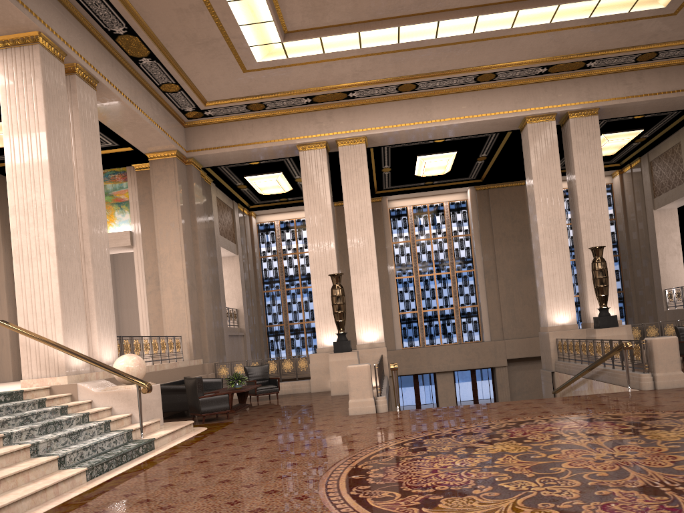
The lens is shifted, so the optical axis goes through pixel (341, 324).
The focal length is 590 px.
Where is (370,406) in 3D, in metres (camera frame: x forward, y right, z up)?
(9.60, 0.46, -1.34)

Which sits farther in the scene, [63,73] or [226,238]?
[226,238]

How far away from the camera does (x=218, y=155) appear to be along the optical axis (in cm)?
1537

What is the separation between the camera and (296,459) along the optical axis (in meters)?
6.35

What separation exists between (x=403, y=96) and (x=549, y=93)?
11.8ft

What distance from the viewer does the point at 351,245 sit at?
49.3ft

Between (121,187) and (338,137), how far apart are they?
5894mm

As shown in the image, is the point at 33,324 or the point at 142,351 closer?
the point at 33,324

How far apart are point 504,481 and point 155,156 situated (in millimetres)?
12892

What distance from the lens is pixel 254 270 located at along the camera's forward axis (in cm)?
2202

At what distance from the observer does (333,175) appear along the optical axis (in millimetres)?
18252

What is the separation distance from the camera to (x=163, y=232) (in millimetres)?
14697

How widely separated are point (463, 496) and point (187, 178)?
1312 cm

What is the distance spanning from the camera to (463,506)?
4.15 metres

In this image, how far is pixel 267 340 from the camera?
22592mm

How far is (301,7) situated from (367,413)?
7.51m

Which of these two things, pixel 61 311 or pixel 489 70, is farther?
pixel 489 70

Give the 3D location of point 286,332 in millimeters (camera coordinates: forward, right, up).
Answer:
(22538, -2136, -316)

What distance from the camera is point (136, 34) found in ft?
35.7

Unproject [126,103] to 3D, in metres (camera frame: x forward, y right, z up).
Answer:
(11.77, -4.31, 4.41)

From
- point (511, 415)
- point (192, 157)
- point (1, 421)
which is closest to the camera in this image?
point (1, 421)

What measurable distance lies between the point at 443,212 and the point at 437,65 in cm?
897

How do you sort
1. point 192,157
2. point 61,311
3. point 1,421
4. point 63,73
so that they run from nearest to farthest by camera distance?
point 1,421, point 61,311, point 63,73, point 192,157
